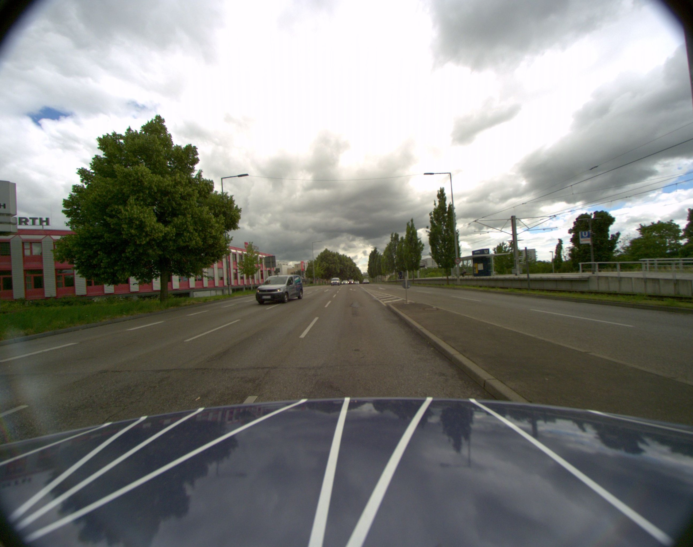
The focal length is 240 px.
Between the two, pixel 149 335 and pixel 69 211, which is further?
pixel 69 211

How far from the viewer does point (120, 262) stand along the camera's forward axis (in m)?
13.4

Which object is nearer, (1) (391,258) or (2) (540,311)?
(2) (540,311)

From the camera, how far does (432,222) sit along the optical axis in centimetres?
2696

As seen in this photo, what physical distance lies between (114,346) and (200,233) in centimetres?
1007

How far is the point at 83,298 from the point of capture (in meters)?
26.5

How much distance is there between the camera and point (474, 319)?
8376 millimetres

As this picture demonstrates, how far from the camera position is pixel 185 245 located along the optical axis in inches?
553

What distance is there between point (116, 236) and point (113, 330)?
7.09 meters

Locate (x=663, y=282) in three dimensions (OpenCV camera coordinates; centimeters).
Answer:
(1684, 33, 1297)

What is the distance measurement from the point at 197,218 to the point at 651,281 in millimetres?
26096

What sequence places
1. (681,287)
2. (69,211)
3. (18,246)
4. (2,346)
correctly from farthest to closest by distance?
1. (18,246)
2. (69,211)
3. (681,287)
4. (2,346)

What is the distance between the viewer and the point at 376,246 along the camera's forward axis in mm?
75717

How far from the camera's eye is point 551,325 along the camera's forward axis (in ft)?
23.4

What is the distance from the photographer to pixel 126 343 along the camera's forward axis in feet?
22.1

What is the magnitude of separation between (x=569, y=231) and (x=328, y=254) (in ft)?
185

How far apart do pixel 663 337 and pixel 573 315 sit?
117 inches

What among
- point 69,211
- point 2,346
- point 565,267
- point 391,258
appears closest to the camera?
point 2,346

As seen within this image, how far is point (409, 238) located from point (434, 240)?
10.8 meters

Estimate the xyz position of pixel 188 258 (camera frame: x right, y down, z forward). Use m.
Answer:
(-10.49, -1.16, 16.01)

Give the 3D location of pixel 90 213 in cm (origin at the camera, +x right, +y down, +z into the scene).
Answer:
(-1425, -348, 1346)

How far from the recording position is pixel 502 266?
151ft
